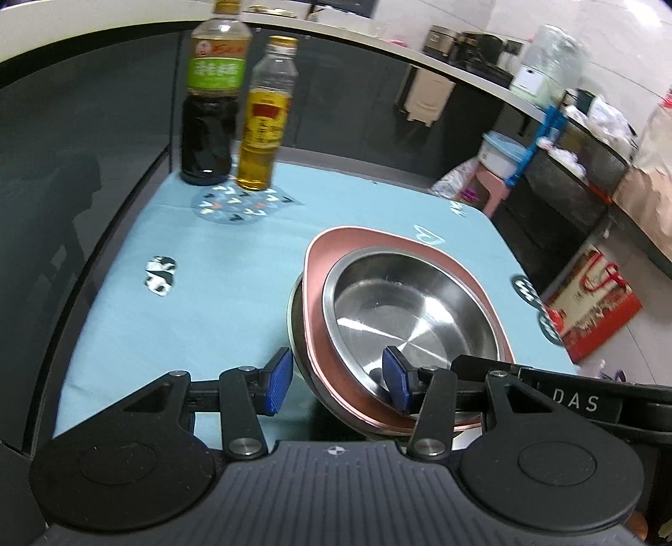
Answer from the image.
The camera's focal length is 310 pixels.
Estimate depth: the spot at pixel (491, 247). 0.493 m
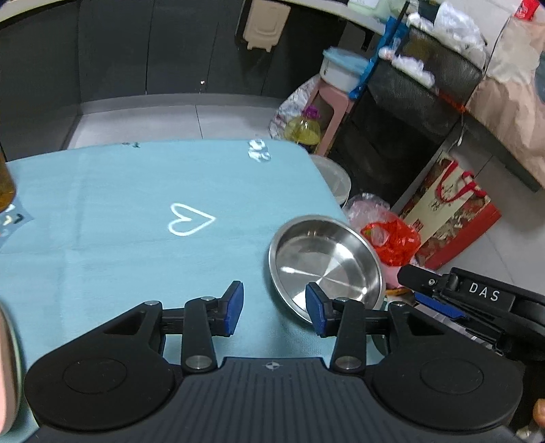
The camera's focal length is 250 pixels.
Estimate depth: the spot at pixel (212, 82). 1.203 m
